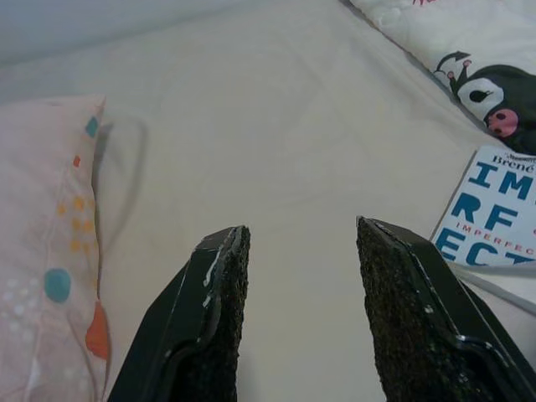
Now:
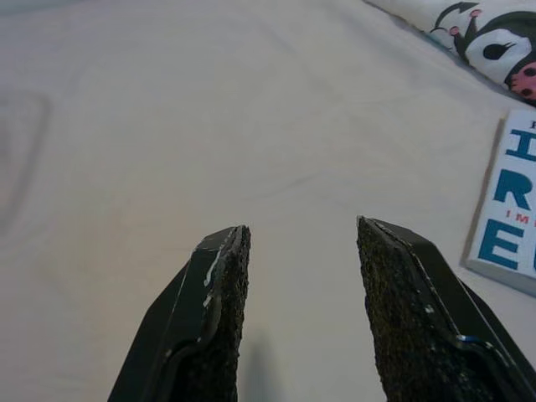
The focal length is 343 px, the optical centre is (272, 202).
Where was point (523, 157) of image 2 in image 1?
[479, 184]
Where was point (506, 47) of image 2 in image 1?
[486, 94]
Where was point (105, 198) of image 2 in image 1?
[190, 201]
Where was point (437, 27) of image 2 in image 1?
[439, 69]
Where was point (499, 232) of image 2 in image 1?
[449, 237]
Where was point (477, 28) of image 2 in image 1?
[467, 76]
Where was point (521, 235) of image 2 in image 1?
[463, 239]
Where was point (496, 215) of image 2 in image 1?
[449, 225]
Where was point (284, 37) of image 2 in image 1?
[316, 71]
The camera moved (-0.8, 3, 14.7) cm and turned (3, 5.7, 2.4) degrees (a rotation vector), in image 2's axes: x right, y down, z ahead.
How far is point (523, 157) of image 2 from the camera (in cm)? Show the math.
In image 1: (479, 184)
Lens distortion: small
With the camera's turn undone = (479, 184) rotated by (-3, -5.7, -2.4) degrees = (434, 195)
Disparity in x = 434 - 523 = -89 px
Pixels from centre = 434 - 272 = 162 px
Depth = (focal length × move right - pixels from centre × move ahead) / disparity = (343 × (-0.8) - 162 × 14.7) / (-89) = (-274.4 - 2381.4) / (-89) = -2655.8 / (-89) = 29.8 cm
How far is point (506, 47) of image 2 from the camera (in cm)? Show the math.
In image 1: (486, 94)
Lens distortion: small
With the camera's turn undone = (486, 94) rotated by (-3, -5.7, -2.4) degrees = (435, 111)
Disparity in x = 435 - 506 = -71 px
Pixels from centre = 435 - 272 = 163 px
Depth = (focal length × move right - pixels from centre × move ahead) / disparity = (343 × (-0.8) - 163 × 14.7) / (-71) = (-274.4 - 2396.1) / (-71) = -2670.5 / (-71) = 37.6 cm
